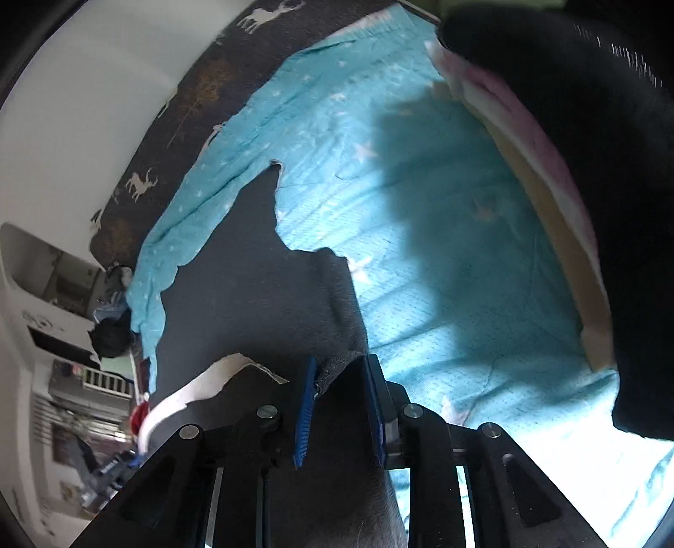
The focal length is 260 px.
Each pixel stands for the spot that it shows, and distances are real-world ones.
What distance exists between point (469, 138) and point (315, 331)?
208mm

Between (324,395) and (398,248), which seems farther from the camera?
(398,248)

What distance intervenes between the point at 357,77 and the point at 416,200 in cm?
39.3

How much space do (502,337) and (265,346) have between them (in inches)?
5.90

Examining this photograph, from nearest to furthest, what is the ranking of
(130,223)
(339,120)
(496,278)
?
(496,278) → (339,120) → (130,223)

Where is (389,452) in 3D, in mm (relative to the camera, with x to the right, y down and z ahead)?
(14, 44, 63)

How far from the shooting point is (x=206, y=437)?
0.215ft

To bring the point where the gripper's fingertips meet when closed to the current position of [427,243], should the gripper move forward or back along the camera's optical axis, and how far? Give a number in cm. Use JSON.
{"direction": "forward", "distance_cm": 2.2}

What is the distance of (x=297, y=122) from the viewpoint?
36.4 cm

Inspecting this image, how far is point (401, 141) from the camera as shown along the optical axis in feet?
0.67

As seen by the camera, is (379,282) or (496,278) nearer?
(496,278)

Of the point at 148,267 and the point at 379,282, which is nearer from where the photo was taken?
the point at 379,282

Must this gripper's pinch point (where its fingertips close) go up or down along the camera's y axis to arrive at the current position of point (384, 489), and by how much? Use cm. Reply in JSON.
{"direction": "down", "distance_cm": 4.7}

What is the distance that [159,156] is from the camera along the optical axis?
2.697 ft

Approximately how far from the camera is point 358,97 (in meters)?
0.30

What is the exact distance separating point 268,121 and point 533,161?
671mm

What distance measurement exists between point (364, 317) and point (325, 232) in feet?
0.27

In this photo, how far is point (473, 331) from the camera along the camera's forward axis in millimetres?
116

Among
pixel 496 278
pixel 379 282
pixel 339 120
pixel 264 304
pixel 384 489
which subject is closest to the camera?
pixel 384 489

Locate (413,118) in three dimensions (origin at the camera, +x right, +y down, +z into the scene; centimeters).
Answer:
(7.8, -18.7, 21.9)

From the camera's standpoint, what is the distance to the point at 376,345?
140 millimetres

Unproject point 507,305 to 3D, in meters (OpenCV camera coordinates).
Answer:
(0.087, 0.005, 0.115)

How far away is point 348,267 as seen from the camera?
0.17 meters

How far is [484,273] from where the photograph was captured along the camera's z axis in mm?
128

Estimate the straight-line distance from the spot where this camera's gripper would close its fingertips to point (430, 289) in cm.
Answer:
6.4

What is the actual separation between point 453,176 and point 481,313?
0.11 metres

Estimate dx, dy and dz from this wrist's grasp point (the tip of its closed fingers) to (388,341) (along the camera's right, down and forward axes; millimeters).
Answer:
(25, -13, 7)
